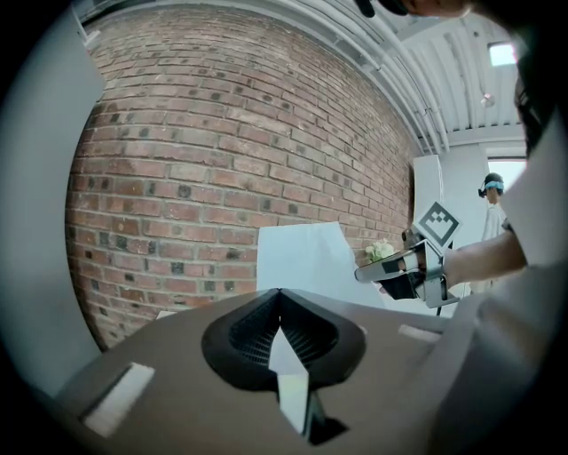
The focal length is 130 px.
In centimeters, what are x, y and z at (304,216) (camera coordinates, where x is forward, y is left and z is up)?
(52.2, -9.1, 3.5)

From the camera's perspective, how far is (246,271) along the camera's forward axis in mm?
444

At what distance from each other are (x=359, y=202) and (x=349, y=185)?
124 millimetres

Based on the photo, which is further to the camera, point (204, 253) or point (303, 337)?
point (204, 253)

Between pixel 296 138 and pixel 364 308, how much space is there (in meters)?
0.572

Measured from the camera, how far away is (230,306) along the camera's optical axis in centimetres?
7.5

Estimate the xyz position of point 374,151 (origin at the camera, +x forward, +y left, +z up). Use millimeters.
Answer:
(719, -620, 492)

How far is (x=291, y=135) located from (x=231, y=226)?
41.1 centimetres

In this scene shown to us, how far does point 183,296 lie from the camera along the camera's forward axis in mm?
358

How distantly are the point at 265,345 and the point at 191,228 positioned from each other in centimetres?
39.1

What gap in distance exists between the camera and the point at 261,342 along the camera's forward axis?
0.254ft

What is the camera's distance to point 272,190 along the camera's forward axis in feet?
1.494

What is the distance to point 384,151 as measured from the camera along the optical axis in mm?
782

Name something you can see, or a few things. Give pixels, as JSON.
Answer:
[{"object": "paper", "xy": [302, 258]}]

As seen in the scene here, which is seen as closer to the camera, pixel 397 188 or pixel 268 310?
pixel 268 310

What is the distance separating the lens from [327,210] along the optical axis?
1.865ft

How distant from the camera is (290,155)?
473mm

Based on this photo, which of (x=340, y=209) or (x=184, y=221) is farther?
(x=340, y=209)
